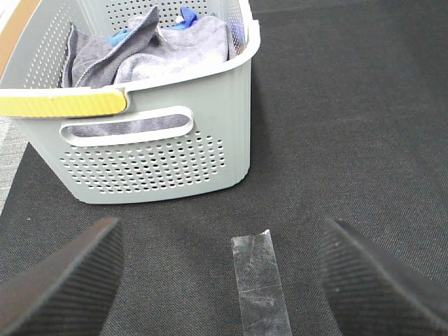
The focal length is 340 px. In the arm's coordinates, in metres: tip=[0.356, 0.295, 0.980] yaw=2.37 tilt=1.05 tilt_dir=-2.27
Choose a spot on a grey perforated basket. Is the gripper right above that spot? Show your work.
Grey perforated basket: pixel (155, 155)
Going straight down, the gripper lands: below the image
Offset right in the image ≈ -0.085 m
Offset up in the image ≈ 0.173 m
Image right, in the arm's axes = (cos(yaw), sin(yaw)) = (cos(2.37), sin(2.37)) = (-0.717, 0.697)
Image up, in the arm's axes = (-sin(yaw), cos(yaw)) = (-0.697, -0.717)
Move = offset right × image right + offset up × image up = -0.085 × (-0.717, 0.697) + 0.173 × (-0.697, -0.717) = (-0.060, -0.183) m
New position = tip + move = (0.356, 0.295) + (-0.060, -0.183) = (0.296, 0.112) m
Length of the move = √((-0.060)² + (-0.183)²) = 0.193 m
Lined up (within 0.02 m)? 0.193 ≥ 0.02, so no
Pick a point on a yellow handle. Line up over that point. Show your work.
Yellow handle: pixel (64, 104)
Going straight down, the gripper lands: below the image
Offset right in the image ≈ -0.136 m
Offset up in the image ≈ 0.159 m
Image right, in the arm's axes = (cos(yaw), sin(yaw)) = (cos(2.37), sin(2.37)) = (-0.717, 0.697)
Image up, in the arm's axes = (-sin(yaw), cos(yaw)) = (-0.697, -0.717)
Move = offset right × image right + offset up × image up = -0.136 × (-0.717, 0.697) + 0.159 × (-0.697, -0.717) = (-0.013, -0.209) m
New position = tip + move = (0.356, 0.295) + (-0.013, -0.209) = (0.343, 0.086) m
Length of the move = √((-0.013)² + (-0.209)²) = 0.209 m
Lined up already (within 0.02 m)? 0.209 ≥ 0.02, so no
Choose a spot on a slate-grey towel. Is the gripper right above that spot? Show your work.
Slate-grey towel: pixel (169, 52)
Going straight down, the gripper lands: below the image
Offset right in the image ≈ -0.092 m
Offset up in the image ≈ 0.367 m
Image right, in the arm's axes = (cos(yaw), sin(yaw)) = (cos(2.37), sin(2.37)) = (-0.717, 0.697)
Image up, in the arm's axes = (-sin(yaw), cos(yaw)) = (-0.697, -0.717)
Move = offset right × image right + offset up × image up = -0.092 × (-0.717, 0.697) + 0.367 × (-0.697, -0.717) = (-0.190, -0.327) m
New position = tip + move = (0.356, 0.295) + (-0.190, -0.327) = (0.166, -0.032) m
Length of the move = √((-0.190)² + (-0.327)²) = 0.378 m
Lined up (within 0.02 m)? 0.378 ≥ 0.02, so no
